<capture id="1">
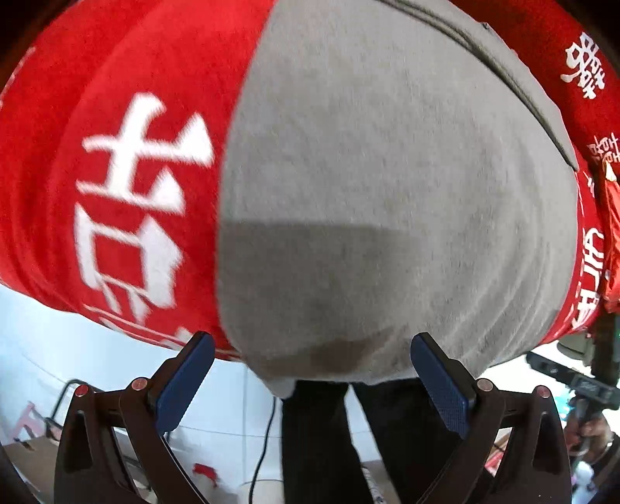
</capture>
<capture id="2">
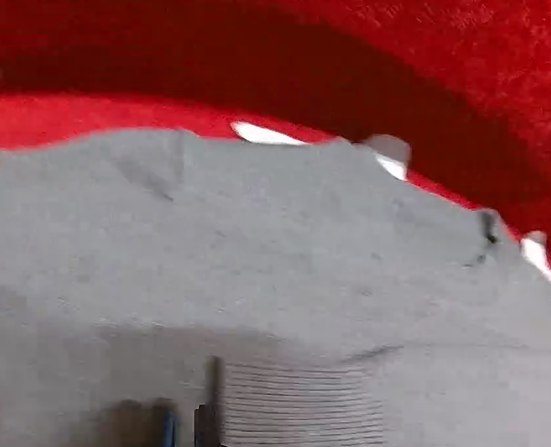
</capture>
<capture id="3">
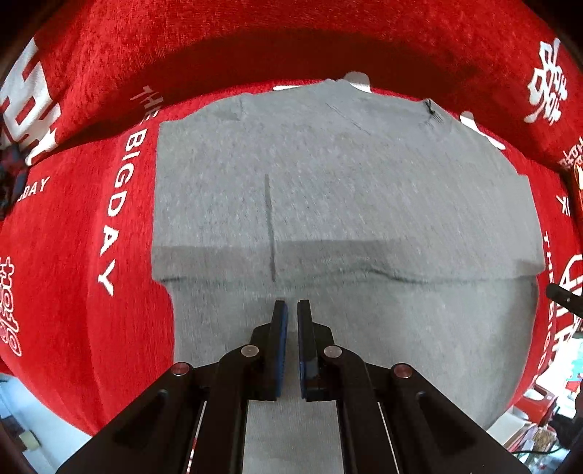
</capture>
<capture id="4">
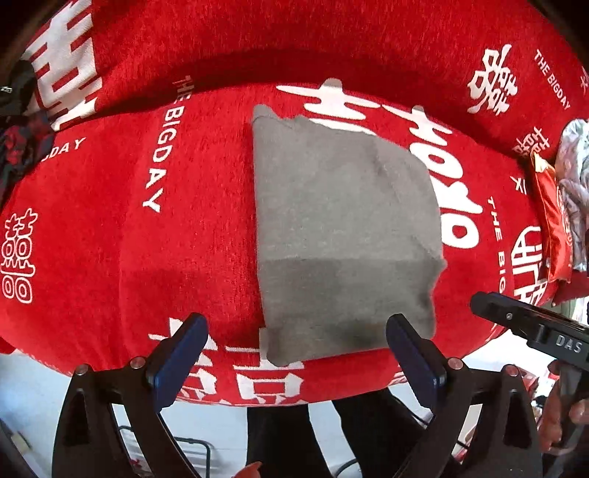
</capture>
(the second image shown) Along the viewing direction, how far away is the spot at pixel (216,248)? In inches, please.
6.3 inches or so.
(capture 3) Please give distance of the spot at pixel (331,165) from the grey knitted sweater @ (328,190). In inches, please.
Close to 0.9 inches.
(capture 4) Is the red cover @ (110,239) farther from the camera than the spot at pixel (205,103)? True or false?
false
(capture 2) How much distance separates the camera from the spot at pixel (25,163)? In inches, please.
Close to 5.8 inches.
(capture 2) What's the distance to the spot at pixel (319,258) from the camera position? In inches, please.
Around 6.8 inches.
